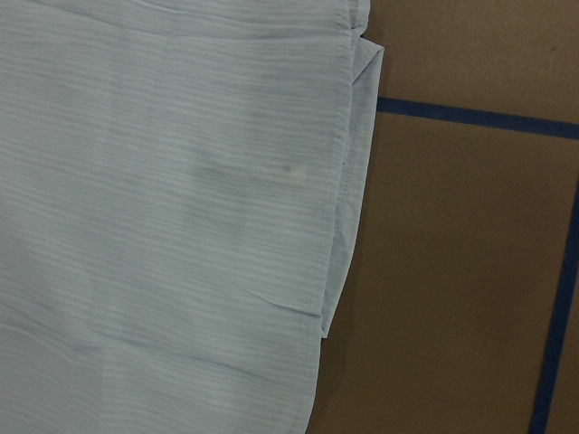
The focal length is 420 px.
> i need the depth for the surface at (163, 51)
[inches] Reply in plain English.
Looking through the camera, the surface at (163, 51) is about 12.3in away.
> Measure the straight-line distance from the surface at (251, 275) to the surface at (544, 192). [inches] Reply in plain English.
The surface at (251, 275) and the surface at (544, 192) are 7.8in apart.
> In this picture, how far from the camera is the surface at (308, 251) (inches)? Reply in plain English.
The camera is separated from the surface at (308, 251) by 11.2in.
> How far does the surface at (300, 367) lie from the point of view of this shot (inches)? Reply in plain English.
The surface at (300, 367) lies at roughly 11.1in from the camera.
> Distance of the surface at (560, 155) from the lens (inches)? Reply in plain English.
The distance between the lens and the surface at (560, 155) is 10.4in.
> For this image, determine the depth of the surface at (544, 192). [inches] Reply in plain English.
In camera coordinates, the surface at (544, 192) has a depth of 10.4in.
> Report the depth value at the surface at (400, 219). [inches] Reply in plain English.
Seen from the camera, the surface at (400, 219) lies at a depth of 11.0in.
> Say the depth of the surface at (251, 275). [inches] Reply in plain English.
In this image, the depth of the surface at (251, 275) is roughly 11.5in.
